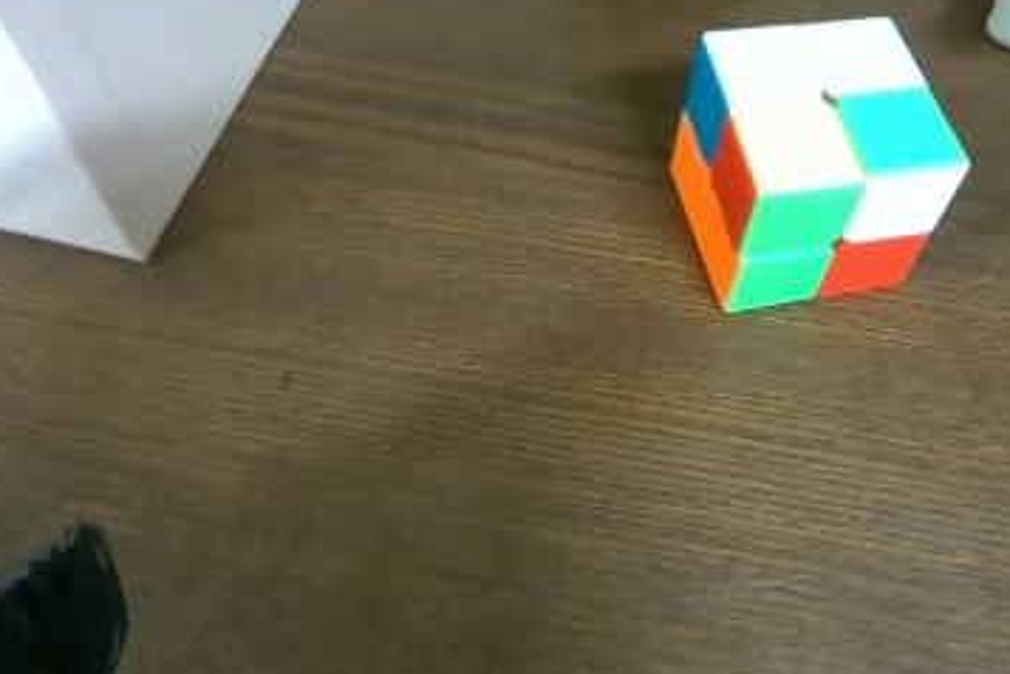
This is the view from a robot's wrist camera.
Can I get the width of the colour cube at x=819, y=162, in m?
Approx. 0.07 meters
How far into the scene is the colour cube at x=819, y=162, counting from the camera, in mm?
Approx. 200 millimeters
